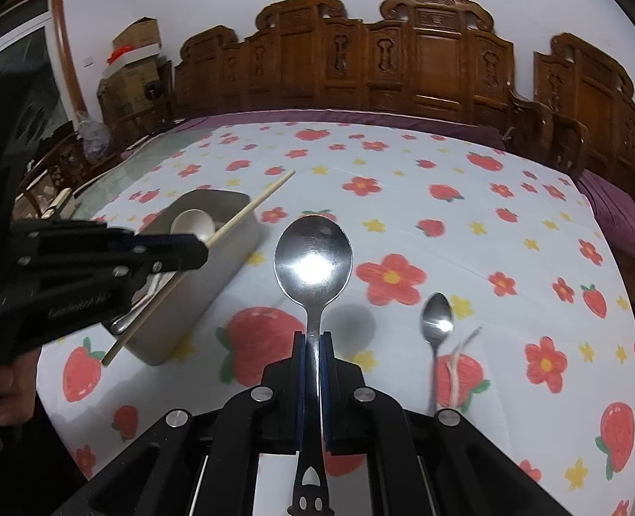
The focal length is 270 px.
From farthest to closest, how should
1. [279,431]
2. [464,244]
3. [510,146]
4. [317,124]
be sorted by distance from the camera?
[510,146]
[317,124]
[464,244]
[279,431]

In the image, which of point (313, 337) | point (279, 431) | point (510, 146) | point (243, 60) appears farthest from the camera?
point (243, 60)

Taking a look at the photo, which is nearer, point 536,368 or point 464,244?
point 536,368

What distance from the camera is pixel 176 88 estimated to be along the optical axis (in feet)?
5.033

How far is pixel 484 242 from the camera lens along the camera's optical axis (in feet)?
0.930

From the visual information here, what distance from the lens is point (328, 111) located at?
1140 millimetres

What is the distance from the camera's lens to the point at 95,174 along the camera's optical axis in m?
1.319

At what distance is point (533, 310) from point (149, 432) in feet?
1.013

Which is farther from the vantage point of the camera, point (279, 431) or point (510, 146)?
point (510, 146)

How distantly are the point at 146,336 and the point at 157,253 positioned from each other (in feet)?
0.355

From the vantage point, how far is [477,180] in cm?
39.1

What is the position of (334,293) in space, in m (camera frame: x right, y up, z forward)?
(0.009, -0.018, 0.137)

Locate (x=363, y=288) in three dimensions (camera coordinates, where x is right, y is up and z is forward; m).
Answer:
(0.044, -0.028, 0.255)

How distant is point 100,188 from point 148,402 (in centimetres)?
75.9

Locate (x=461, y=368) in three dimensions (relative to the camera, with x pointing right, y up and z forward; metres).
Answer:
(0.117, -0.087, 0.184)

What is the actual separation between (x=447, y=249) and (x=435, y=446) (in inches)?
10.23

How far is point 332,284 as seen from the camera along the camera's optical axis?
138 mm

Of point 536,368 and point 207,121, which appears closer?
point 536,368

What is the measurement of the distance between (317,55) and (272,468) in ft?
4.935

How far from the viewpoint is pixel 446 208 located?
33.7cm

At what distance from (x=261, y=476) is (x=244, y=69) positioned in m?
1.755

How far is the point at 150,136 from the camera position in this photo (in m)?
1.388

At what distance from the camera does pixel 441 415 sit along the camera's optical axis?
0.207 ft
